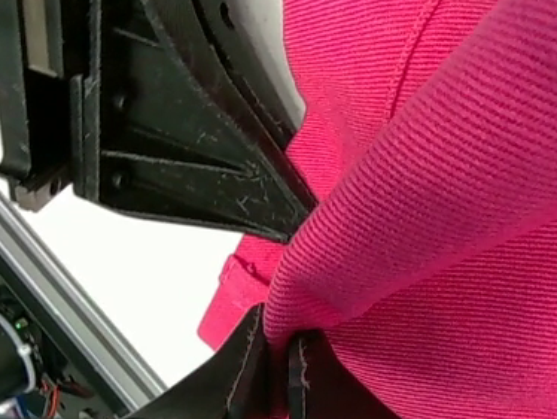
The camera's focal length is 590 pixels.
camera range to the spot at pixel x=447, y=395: 14.9 cm.
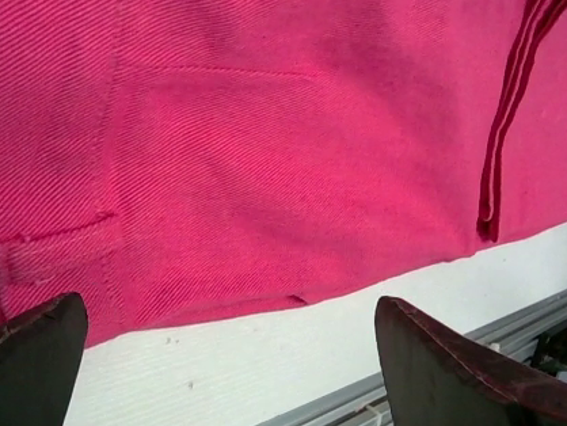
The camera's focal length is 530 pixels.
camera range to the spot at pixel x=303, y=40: 22.5 cm.
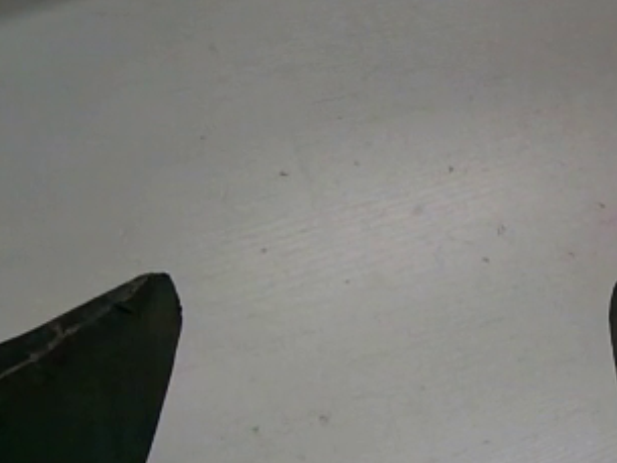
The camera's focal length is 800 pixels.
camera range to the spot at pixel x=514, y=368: 43.3 cm.
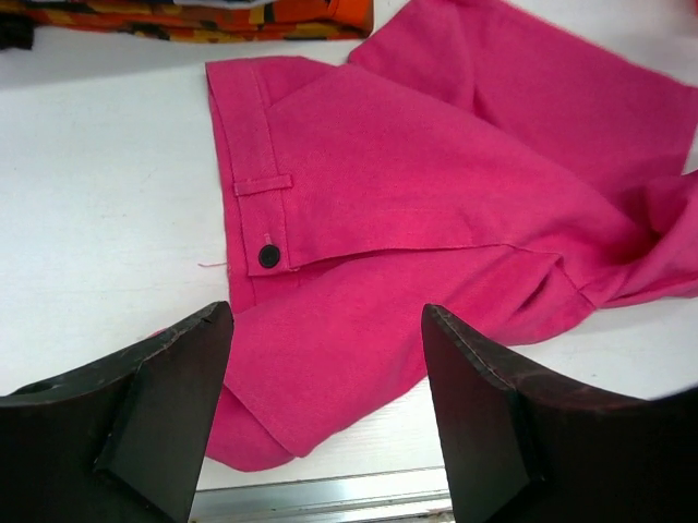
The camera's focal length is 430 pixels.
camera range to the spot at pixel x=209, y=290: 37.8 cm.
